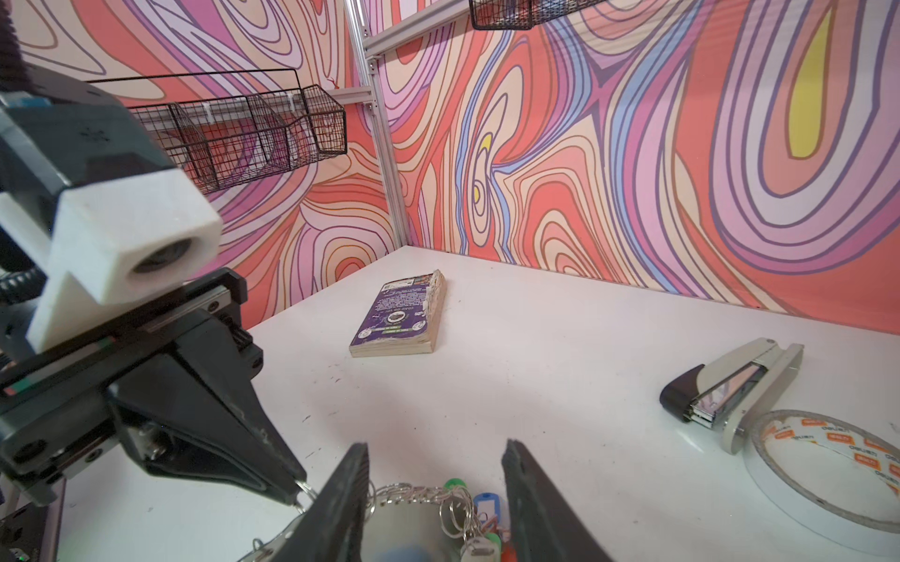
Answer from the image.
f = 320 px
For horizontal centring in the photo, must the stapler travel left or right? left
In this photo, with respect to the book, does the stapler appear left or right? right
is the stapler closer to the camera than the book or farther? one word please closer
